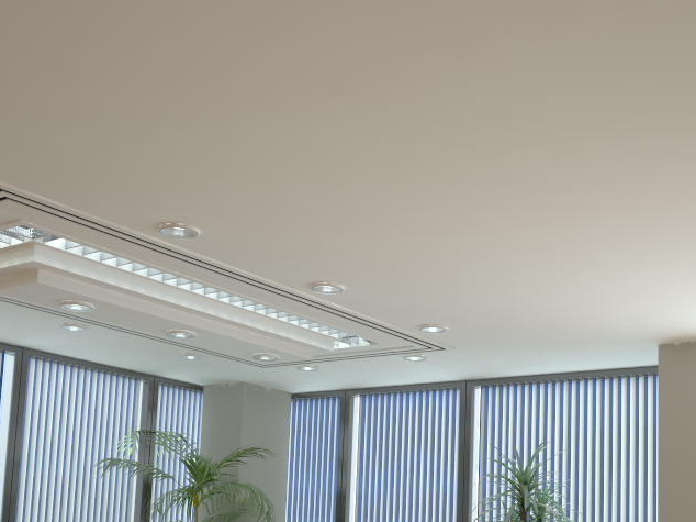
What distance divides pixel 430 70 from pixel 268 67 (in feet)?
1.91

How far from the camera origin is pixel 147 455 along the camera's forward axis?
994 cm

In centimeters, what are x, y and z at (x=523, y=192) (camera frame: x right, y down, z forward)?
(83, -31, 471)

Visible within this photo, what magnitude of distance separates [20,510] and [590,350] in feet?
17.5

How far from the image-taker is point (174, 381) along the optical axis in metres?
10.4

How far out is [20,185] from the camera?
4905 millimetres

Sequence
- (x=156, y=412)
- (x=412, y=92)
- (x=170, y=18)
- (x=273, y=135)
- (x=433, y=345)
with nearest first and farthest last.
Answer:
(x=170, y=18) < (x=412, y=92) < (x=273, y=135) < (x=433, y=345) < (x=156, y=412)

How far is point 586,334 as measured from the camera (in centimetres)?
750

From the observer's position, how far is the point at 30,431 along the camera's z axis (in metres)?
9.04

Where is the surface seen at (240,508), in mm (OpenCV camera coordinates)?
(-1067, 2434, 9372)

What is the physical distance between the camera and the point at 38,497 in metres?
8.98

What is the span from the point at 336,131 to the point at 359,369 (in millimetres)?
5458

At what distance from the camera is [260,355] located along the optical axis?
307 inches

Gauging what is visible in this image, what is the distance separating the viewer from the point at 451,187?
4.68m

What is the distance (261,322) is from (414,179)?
305 centimetres

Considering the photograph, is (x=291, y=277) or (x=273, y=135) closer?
(x=273, y=135)

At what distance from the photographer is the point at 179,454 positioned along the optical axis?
31.5 ft

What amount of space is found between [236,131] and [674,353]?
4.78 m

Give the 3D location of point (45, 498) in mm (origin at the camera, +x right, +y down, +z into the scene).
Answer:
(-2884, 2239, 8999)

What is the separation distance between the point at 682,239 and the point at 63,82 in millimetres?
3236

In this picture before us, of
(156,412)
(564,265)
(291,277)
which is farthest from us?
(156,412)

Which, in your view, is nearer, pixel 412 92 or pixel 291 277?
pixel 412 92

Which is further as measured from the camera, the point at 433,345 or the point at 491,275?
the point at 433,345
